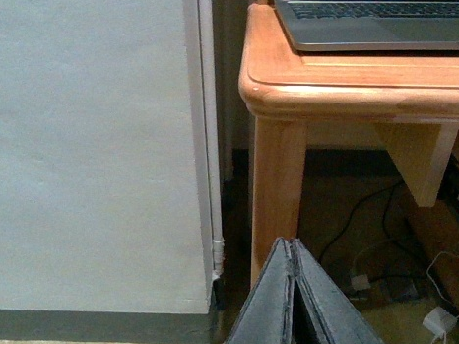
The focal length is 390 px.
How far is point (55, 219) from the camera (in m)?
0.71
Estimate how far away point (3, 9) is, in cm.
52.4
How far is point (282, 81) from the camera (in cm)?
26.7
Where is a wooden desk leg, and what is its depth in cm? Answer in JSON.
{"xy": [281, 140], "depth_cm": 29.3}
